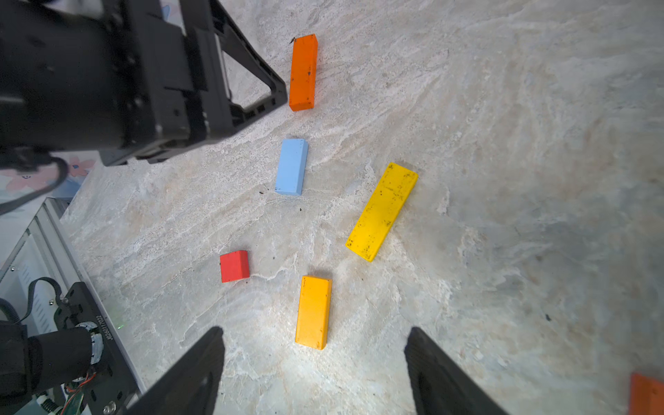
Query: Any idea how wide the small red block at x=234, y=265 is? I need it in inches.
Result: 1.3 in
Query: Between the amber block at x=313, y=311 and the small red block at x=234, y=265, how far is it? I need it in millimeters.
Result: 105 mm
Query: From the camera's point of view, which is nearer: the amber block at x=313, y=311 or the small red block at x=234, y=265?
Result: the amber block
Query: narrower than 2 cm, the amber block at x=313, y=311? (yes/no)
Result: no
